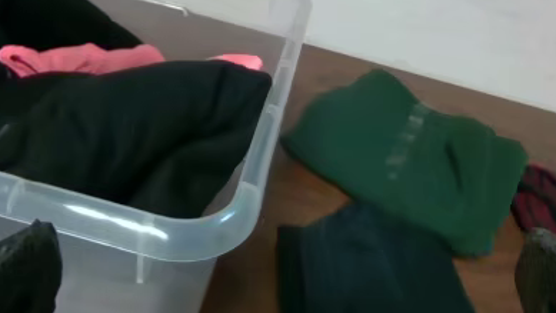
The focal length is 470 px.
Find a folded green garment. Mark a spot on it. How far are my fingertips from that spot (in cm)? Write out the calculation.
Where the fingertips would meet: pixel (286, 264), depth ≈ 9.5 cm
Folded green garment: pixel (408, 160), depth ≈ 35.7 cm
Ahead = object depth - fingertip depth = 35.7 - 9.5 = 26.2 cm
Right of the fingertips ≈ 9.3 cm
Down from the fingertips ≈ 1.7 cm
Total distance = √(ahead² + right² + down²) = √(26.2² + 9.3² + 1.7²) = 27.9 cm
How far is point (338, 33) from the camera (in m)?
0.60
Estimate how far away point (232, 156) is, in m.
0.23
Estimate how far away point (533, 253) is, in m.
0.09
